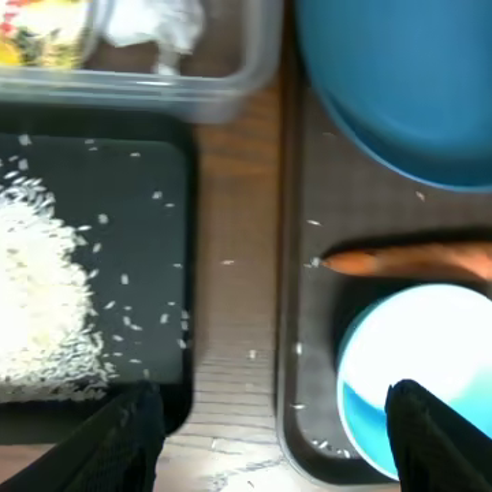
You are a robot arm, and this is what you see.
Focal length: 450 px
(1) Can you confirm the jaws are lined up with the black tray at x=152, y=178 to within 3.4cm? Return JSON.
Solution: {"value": false}
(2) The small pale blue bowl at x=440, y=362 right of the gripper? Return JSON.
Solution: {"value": true}
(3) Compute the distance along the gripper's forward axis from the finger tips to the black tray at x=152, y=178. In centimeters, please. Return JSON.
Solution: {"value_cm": 20.2}
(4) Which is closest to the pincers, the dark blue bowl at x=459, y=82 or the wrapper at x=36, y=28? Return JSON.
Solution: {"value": "wrapper"}
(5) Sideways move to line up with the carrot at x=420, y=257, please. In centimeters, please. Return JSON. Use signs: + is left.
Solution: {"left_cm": -9.6}
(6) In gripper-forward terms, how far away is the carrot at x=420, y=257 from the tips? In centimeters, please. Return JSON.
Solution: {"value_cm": 18.3}
